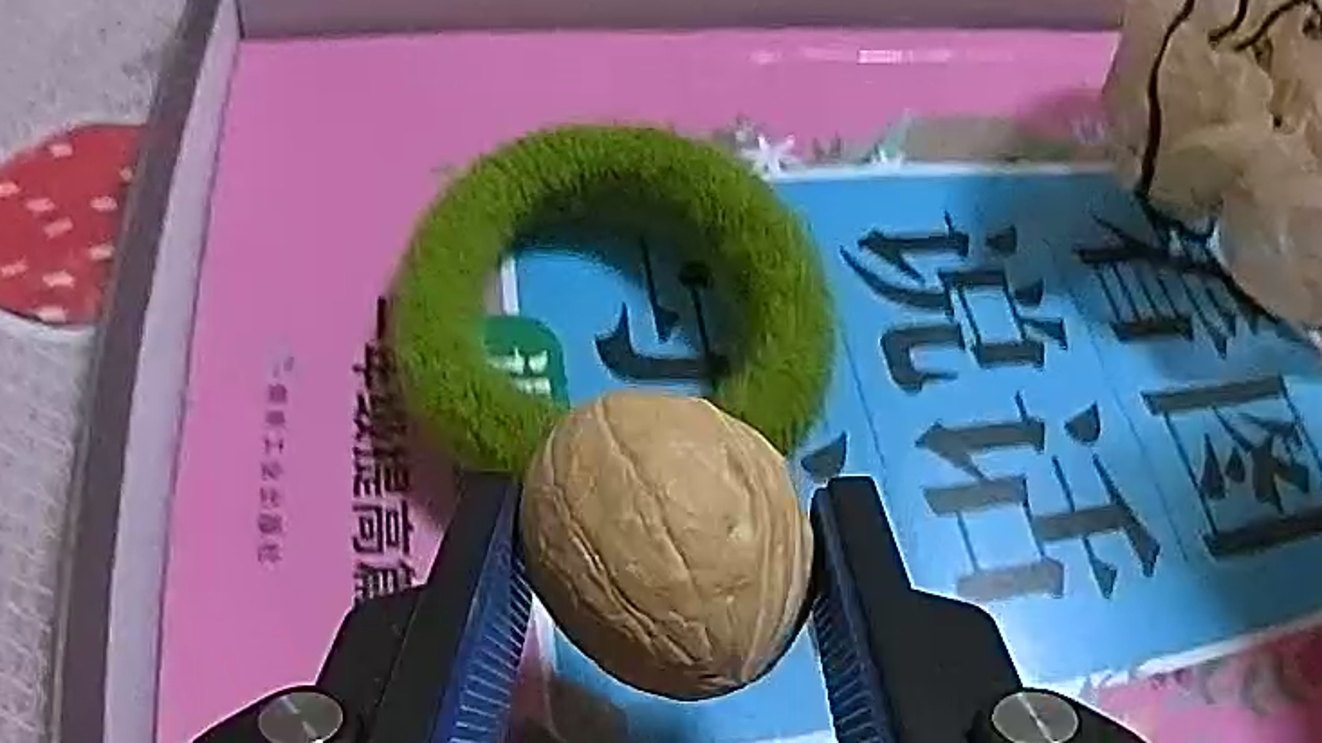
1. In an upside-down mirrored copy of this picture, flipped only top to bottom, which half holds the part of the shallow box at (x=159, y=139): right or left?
left
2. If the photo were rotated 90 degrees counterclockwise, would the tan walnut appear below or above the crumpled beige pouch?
below
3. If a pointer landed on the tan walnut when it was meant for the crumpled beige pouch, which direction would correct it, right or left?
right
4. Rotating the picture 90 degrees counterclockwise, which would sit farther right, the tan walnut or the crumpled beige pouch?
the tan walnut
